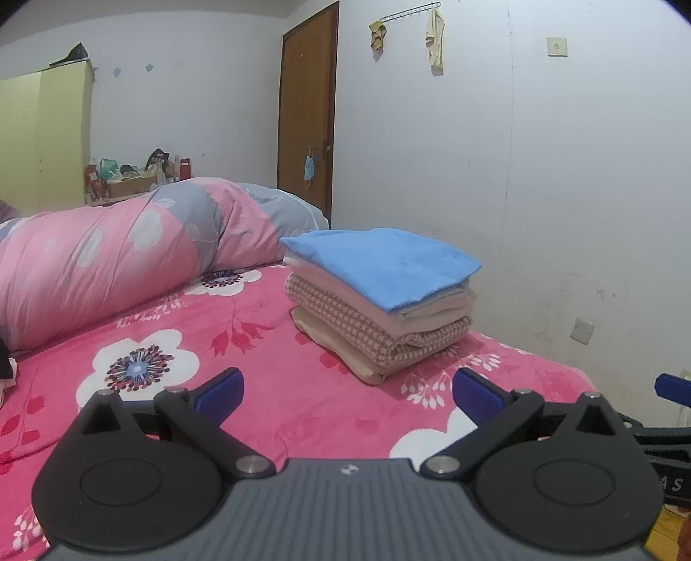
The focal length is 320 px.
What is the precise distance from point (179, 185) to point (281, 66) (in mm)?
2259

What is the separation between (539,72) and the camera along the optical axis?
2.738 ft

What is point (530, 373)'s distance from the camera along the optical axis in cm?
48.6

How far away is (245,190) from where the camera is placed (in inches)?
37.50

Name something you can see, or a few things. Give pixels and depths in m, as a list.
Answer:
- pink floral bedspread [267, 389]: 0.472 m

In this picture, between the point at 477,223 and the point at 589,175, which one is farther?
the point at 477,223

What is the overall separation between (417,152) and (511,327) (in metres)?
0.943

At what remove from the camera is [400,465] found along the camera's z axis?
0.061m

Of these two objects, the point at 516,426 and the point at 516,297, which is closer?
the point at 516,426

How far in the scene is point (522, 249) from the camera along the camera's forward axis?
45.58 inches

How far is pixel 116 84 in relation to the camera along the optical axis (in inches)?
63.56

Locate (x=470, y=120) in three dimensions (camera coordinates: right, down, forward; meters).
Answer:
(0.530, -0.754, 1.167)

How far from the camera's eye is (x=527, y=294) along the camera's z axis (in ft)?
3.888

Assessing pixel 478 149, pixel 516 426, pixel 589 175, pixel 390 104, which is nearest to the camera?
pixel 516 426

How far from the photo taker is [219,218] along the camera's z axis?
818 mm

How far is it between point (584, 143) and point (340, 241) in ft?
3.262

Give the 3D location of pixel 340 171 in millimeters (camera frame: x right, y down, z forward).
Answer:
(-48, -820, 2013)

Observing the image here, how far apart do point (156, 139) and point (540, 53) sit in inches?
100.82
